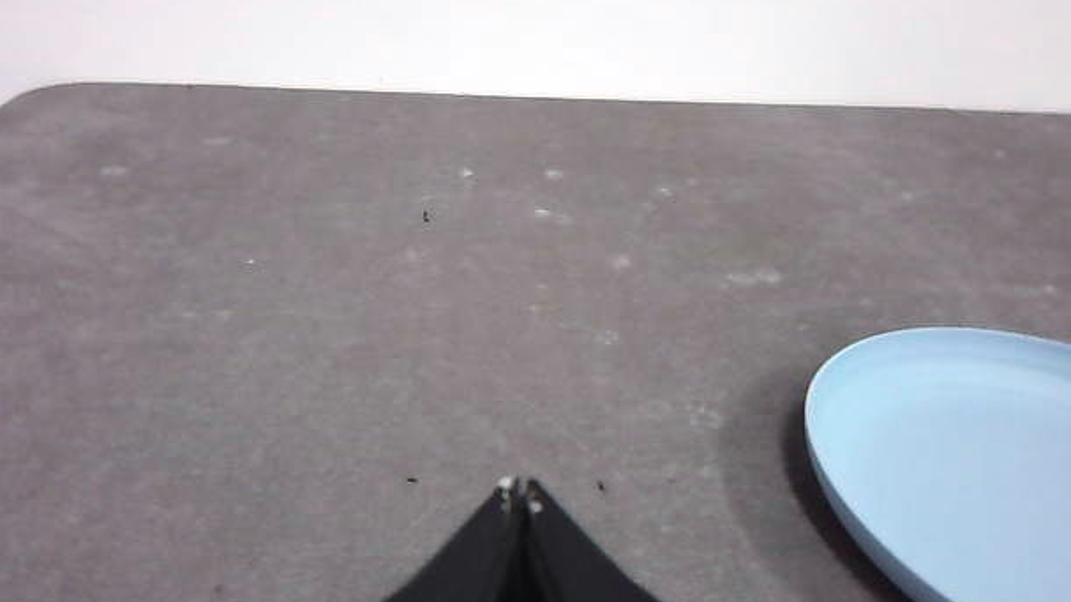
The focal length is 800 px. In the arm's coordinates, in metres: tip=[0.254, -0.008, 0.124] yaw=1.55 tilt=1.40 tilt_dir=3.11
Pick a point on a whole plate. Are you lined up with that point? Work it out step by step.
Whole plate: pixel (939, 428)
Where the gripper would land if it went straight down: below the picture
Gap right in the picture ≈ 0.188 m
Gap up in the picture ≈ 0.181 m
Picture right, in the arm's axes = (cos(yaw), sin(yaw)) = (cos(1.55), sin(1.55)) = (0.021, 1.000)
Picture up, in the arm's axes = (-sin(yaw), cos(yaw)) = (-1.000, 0.021)
Move = gap right · picture right + gap up · picture up = 0.188 · (0.021, 1.000) + 0.181 · (-1.000, 0.021) = (-0.177, 0.192) m
New position = tip + move = (0.254, -0.008) + (-0.177, 0.192) = (0.077, 0.184) m
Distance to move = √((-0.177)² + 0.192²) = 0.261 m
Lined up (within 0.02 m)? 0.261 ≥ 0.02, so no
